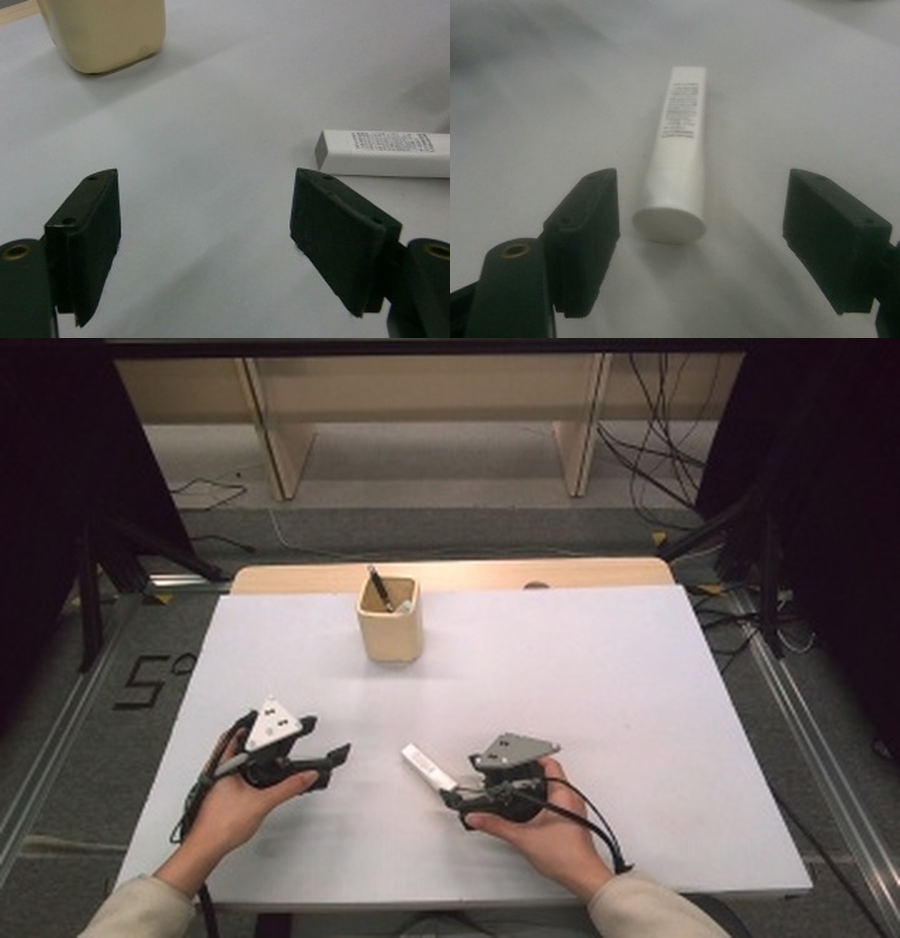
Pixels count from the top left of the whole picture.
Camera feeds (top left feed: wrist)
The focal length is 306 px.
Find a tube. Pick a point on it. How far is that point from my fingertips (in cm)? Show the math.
Where the fingertips would meet: at (207, 189), depth ≈ 11.4 cm
Tube: at (399, 154), depth ≈ 15.9 cm
Ahead = object depth − fingertip depth = 15.9 − 11.4 = 4.5 cm
Right of the fingertips ≈ 10.6 cm
Down from the fingertips ≈ -1.5 cm
Distance = √(ahead² + right² + down²) = √(4.5² + 10.6² + (-1.5)²) = 11.6 cm
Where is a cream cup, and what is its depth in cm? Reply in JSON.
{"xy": [104, 31], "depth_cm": 21.6}
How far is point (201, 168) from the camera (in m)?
0.186
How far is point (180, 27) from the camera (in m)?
0.300
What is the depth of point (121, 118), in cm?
21.7
